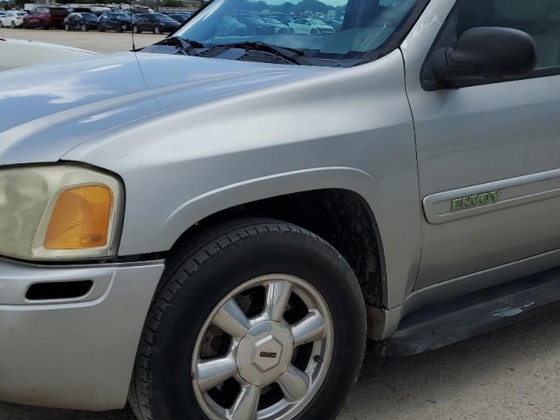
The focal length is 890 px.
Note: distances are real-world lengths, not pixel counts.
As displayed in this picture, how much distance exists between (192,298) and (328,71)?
93 centimetres

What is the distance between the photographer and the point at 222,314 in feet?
8.70

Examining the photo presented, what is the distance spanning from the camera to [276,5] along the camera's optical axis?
375 cm

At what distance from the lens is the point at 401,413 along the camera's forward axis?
10.7 ft

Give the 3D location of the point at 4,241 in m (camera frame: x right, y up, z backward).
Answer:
(-0.75, -0.08, -2.49)

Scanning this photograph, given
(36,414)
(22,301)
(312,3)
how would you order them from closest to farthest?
1. (22,301)
2. (36,414)
3. (312,3)

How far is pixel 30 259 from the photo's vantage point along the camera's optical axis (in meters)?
2.44

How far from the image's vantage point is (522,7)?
347 centimetres

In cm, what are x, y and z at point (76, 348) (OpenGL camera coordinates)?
(-55, -37, -246)

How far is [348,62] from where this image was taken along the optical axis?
10.0 ft

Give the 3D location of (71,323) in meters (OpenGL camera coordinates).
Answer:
(-0.56, -0.30, -2.43)

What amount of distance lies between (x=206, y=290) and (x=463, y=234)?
1114mm

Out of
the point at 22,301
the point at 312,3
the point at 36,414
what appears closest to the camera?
the point at 22,301

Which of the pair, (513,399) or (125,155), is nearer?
(125,155)

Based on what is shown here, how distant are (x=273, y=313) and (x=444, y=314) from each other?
84 cm

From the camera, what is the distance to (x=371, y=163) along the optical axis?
2902 mm

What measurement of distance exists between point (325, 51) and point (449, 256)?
88cm

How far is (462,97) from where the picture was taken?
315 cm

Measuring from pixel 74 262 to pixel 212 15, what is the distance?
6.34 ft

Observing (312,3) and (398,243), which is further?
(312,3)

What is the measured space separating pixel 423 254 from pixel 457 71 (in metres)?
0.66

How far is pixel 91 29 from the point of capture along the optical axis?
56008 millimetres

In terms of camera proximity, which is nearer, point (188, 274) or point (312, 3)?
point (188, 274)
